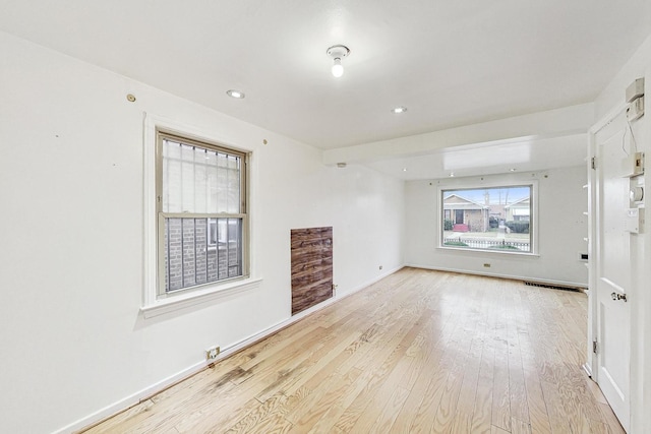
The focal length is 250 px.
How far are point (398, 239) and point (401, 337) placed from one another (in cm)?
401

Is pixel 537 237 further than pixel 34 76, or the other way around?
pixel 537 237

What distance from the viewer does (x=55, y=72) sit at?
1.59 meters

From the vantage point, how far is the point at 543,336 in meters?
3.04

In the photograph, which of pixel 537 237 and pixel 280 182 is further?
pixel 537 237

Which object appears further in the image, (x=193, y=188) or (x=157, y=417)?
(x=193, y=188)

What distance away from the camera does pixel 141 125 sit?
1.98m

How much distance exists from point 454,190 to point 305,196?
469 centimetres

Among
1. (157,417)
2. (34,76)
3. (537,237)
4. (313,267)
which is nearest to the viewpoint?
(34,76)

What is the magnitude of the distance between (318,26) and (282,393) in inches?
101

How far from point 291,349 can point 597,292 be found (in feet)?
9.33

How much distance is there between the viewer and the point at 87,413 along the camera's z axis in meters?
1.71

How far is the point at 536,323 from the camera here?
341cm

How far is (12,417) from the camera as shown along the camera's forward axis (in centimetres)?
146

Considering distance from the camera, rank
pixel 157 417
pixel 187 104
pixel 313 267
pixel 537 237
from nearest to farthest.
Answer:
pixel 157 417 < pixel 187 104 < pixel 313 267 < pixel 537 237

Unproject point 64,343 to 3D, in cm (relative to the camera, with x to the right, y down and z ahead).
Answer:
(-168, 81, 163)

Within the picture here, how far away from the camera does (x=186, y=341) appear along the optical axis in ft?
7.43

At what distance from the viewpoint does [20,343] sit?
4.86ft

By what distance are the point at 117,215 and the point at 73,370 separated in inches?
40.9

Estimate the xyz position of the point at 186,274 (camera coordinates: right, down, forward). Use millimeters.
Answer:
(-1289, 538, 2354)

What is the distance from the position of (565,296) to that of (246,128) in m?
5.91

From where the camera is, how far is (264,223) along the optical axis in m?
3.01

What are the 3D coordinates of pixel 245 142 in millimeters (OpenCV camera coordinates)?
(-868, -807, 2756)
